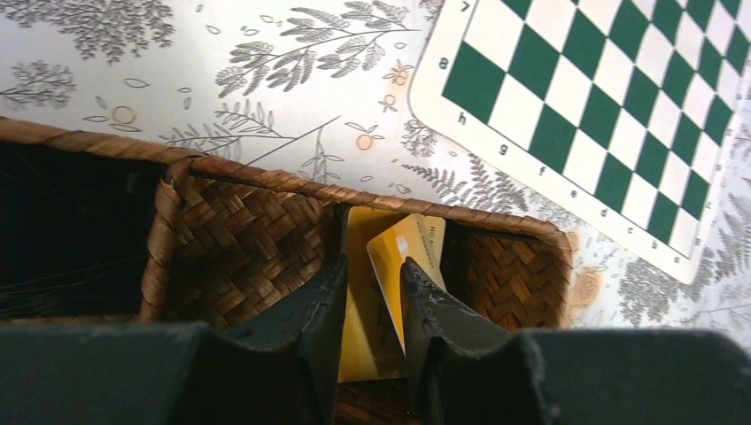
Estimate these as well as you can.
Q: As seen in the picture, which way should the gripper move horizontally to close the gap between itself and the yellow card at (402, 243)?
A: Right
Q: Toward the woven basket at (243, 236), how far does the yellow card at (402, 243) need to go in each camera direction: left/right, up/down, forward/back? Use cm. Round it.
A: 7cm left, 0cm up, 0cm forward
